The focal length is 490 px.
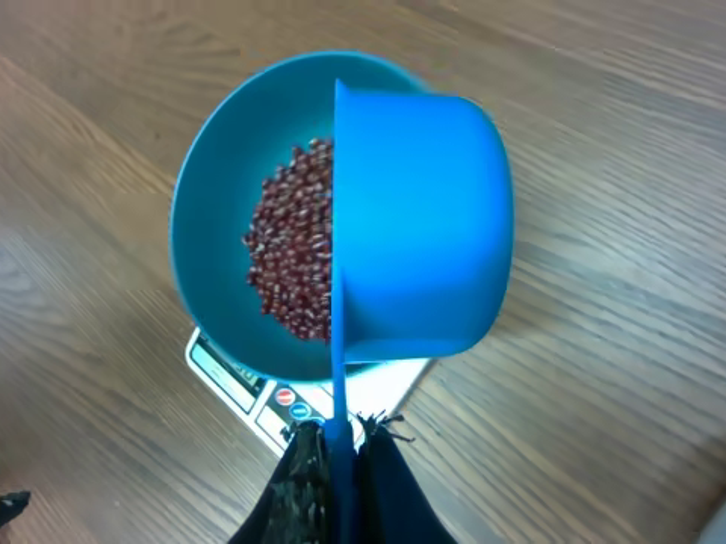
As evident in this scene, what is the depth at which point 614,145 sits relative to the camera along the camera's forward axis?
0.289 meters

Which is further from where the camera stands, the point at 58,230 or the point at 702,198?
the point at 58,230

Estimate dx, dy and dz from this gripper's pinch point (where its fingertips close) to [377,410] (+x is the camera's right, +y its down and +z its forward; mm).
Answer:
(10, 51, 209)

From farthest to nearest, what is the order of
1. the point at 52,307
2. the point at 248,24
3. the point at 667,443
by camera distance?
1. the point at 52,307
2. the point at 248,24
3. the point at 667,443

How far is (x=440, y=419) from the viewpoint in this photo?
310 millimetres

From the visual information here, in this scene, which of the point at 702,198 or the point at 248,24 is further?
the point at 248,24

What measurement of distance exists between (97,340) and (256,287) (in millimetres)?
207

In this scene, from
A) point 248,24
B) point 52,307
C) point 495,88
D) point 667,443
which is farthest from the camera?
point 52,307

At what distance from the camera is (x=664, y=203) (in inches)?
10.90

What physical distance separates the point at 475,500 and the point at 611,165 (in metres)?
0.217

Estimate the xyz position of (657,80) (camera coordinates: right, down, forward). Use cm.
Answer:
(17.1, -11.1, 28.4)

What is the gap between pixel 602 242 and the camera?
11.27 inches

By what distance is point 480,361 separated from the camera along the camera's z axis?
30.5 cm

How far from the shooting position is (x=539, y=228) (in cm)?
30.0

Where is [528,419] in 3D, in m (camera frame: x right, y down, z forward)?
(0.098, 0.087, 0.291)

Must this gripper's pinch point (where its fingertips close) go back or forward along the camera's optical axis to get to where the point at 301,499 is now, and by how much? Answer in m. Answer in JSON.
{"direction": "back", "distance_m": 0.032}

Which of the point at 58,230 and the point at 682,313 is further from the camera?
the point at 58,230

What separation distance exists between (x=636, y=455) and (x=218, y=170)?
0.286 meters

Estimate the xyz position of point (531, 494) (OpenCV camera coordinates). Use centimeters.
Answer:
(9.9, 13.0, 28.7)

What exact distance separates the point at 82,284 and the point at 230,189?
0.748 feet

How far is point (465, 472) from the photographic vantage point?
30.2cm

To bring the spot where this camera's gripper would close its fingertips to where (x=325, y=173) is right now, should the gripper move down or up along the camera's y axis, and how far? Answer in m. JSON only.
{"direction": "up", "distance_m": 0.094}

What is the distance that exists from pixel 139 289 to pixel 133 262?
0.082 feet

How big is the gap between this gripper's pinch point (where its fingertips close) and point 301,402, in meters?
0.239

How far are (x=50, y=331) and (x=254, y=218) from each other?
0.272m

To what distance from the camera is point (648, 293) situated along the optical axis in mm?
276

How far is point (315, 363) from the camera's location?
0.874ft
